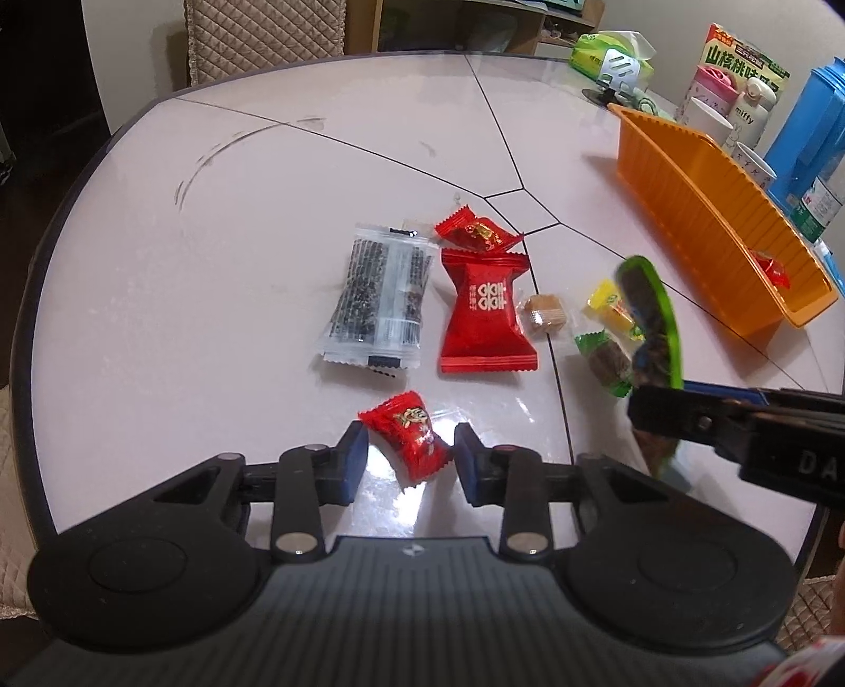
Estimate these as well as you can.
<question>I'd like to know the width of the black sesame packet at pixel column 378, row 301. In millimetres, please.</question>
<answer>around 41 mm</answer>
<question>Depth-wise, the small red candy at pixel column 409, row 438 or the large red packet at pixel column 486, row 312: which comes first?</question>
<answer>the small red candy</answer>
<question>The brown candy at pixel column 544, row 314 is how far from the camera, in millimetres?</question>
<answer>around 214 mm</answer>
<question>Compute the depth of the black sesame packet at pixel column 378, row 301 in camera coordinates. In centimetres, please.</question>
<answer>around 18.9 cm</answer>
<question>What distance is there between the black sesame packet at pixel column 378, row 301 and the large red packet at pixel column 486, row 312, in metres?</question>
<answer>around 0.053 m</answer>
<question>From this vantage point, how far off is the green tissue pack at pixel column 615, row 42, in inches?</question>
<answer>around 20.2 in</answer>
